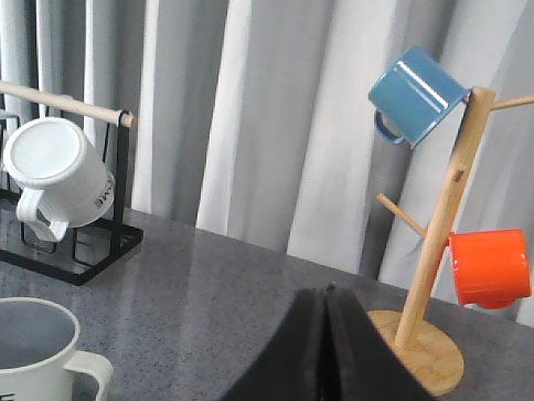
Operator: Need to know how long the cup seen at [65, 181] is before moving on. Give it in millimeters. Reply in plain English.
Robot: Based on the photo, the length of the cup seen at [65, 181] is estimated at 116 mm.
